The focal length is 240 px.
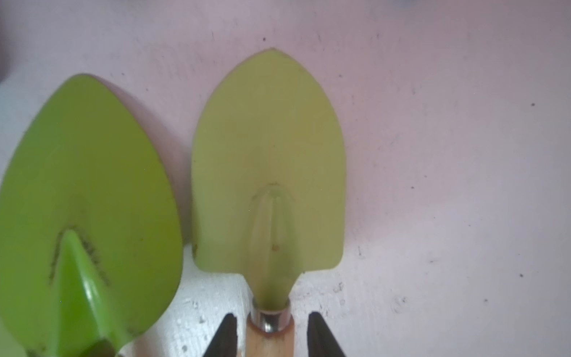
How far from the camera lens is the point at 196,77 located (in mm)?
110

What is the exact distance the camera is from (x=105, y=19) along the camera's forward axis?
10.0 centimetres

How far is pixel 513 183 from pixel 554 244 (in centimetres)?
5.1

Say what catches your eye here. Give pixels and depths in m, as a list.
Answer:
- yellow-green shovel [266, 152]: 0.112 m

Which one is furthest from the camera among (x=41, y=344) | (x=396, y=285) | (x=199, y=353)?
(x=396, y=285)

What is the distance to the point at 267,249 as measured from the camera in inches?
4.29

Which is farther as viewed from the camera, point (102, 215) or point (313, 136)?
point (313, 136)

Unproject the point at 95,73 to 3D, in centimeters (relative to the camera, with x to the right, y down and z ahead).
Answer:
(-8.1, -4.2, 10.0)

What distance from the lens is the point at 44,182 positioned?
0.292 feet

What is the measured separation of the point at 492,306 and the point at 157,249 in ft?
0.640

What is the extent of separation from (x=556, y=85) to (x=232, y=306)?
218mm

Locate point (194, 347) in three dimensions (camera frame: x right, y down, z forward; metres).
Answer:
(-0.047, 0.080, 0.118)

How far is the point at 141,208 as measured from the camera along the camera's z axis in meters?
0.092

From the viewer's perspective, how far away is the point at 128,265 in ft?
0.288

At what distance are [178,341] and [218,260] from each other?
1.94 inches

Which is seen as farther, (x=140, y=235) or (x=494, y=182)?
(x=494, y=182)

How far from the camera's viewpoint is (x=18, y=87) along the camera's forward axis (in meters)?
0.094

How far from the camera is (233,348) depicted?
78mm
